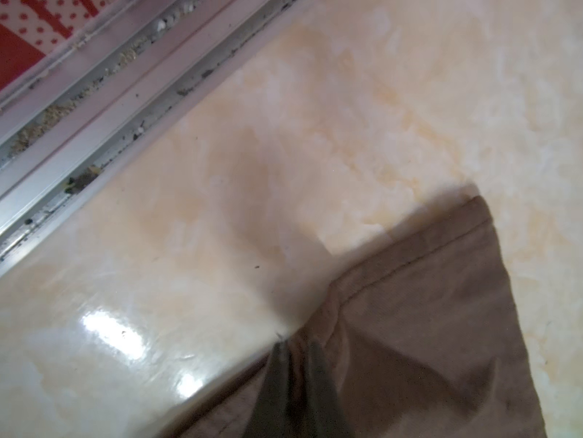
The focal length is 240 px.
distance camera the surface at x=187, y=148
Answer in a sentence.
The distance from the camera to the surface at x=187, y=148 comes out to 111 mm.
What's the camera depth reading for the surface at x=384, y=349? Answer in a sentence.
The surface at x=384, y=349 sits 152 mm from the camera.
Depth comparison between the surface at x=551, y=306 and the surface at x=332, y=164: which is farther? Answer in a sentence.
From the camera's viewpoint, the farther of the surface at x=551, y=306 and the surface at x=332, y=164 is the surface at x=551, y=306.
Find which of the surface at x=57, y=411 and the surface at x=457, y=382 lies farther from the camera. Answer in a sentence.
Looking at the surface at x=57, y=411 and the surface at x=457, y=382, the one further back is the surface at x=457, y=382.
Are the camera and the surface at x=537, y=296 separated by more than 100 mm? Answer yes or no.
Yes.
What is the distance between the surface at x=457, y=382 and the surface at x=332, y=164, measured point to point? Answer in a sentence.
Going straight from the surface at x=457, y=382 to the surface at x=332, y=164 covers 171 mm.
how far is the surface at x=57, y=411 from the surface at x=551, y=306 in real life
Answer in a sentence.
As the crow flies, the surface at x=551, y=306 to the surface at x=57, y=411 is 329 mm.
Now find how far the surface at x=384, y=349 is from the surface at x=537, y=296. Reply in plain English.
Straight-line distance, the surface at x=537, y=296 to the surface at x=384, y=349: 144 mm.
